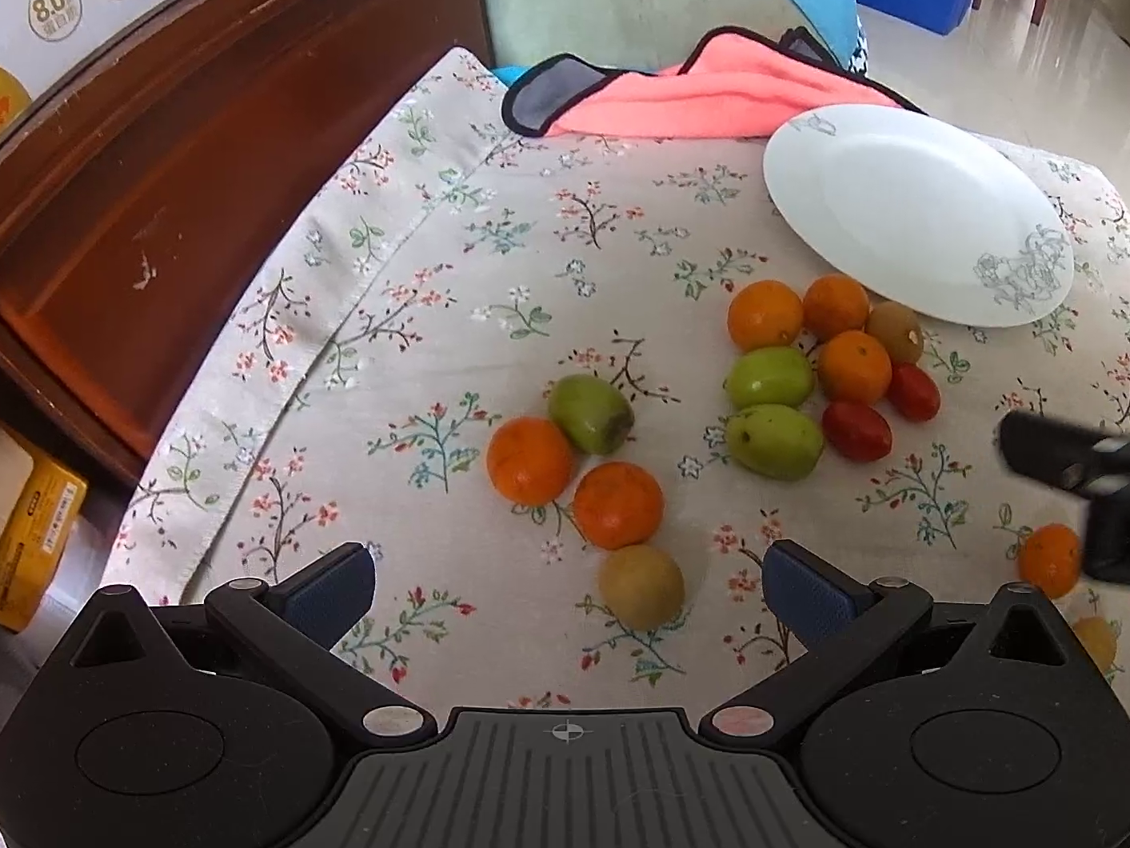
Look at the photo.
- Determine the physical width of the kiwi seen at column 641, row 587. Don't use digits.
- twenty-eight millimetres
